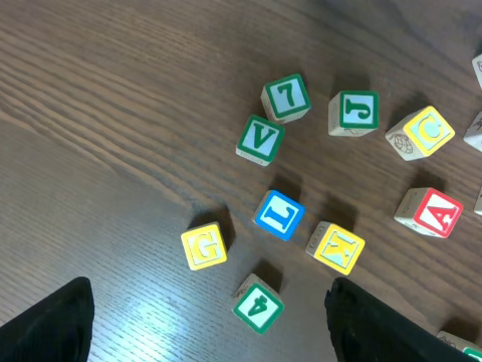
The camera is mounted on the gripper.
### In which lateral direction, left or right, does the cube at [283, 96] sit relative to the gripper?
The cube at [283, 96]? right.

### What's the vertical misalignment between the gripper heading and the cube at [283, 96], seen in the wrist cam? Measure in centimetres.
A correction of 1.9cm up.

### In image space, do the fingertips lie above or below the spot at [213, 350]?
In the photo, the fingertips are above the spot at [213, 350].

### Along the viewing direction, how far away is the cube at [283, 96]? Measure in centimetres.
Looks like 25.8cm.

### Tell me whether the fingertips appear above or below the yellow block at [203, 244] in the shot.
In the shot, the fingertips are below the yellow block at [203, 244].

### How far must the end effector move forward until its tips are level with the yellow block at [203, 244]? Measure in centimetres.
13.7cm from the fingertips.

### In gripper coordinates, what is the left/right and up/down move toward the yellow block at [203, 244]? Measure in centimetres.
It's 0.2cm left and 8.4cm down.

